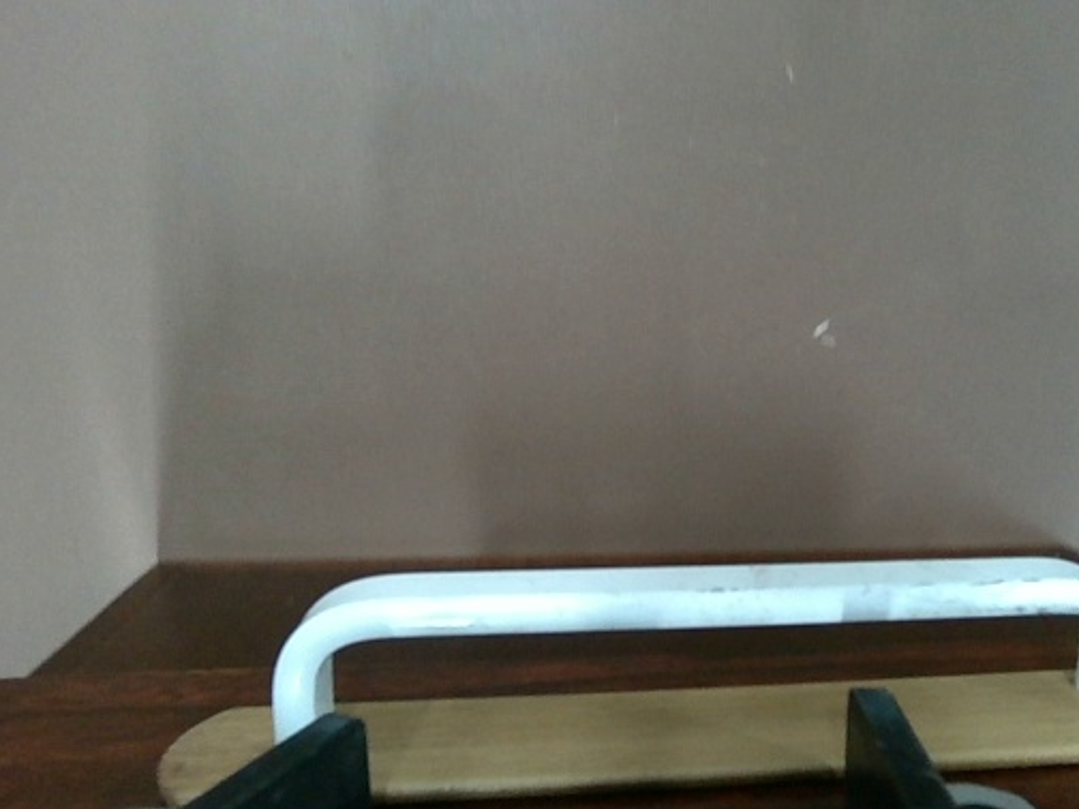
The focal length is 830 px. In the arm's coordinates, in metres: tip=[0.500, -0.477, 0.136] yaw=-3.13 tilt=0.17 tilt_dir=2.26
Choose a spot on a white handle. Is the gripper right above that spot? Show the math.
White handle: at (716, 602)
Going straight down, the gripper lands at: (603, 733)
Offset right in the picture: about 0.021 m
Offset up in the picture: about 0.032 m
Picture right, in the arm's axes = (cos(yaw), sin(yaw)) = (cos(-3.13), sin(-3.13)) = (-1.000, -0.012)
Picture up, in the arm's axes = (-sin(yaw), cos(yaw)) = (0.012, -1.000)
Move = offset right * picture right + offset up * picture up = 0.021 * (-1.000, -0.012) + 0.032 * (0.012, -1.000) = (-0.021, -0.032) m
New position = tip + move = (0.500, -0.477) + (-0.021, -0.032) = (0.479, -0.509) m
Distance to move = sqrt((-0.021)^2 + (-0.032)^2) = 0.038 m
Lined up (within 0.02 m)? 0.038 >= 0.02, so no
